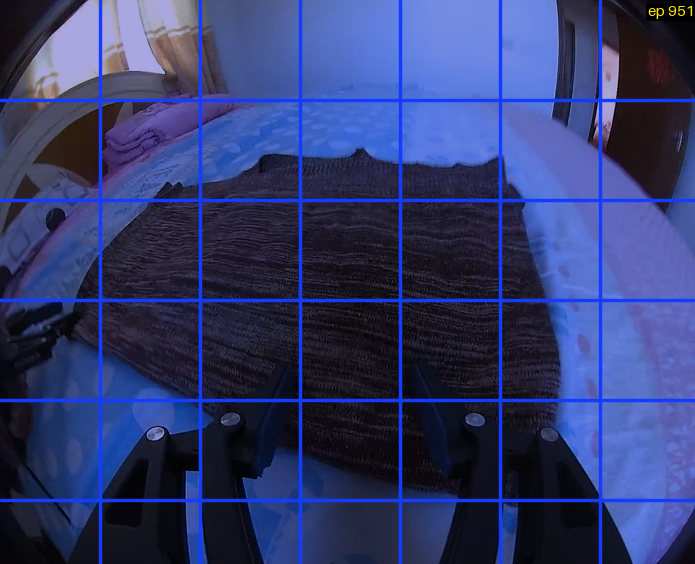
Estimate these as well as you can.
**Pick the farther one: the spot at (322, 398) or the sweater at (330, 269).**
sweater at (330, 269)

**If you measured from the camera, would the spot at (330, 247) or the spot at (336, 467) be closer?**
spot at (336, 467)

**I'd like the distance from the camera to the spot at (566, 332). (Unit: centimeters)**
11.6

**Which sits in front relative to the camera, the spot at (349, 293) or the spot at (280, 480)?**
spot at (280, 480)

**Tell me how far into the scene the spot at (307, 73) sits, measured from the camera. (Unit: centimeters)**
151.3

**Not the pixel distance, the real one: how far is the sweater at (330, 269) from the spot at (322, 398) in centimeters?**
7.8

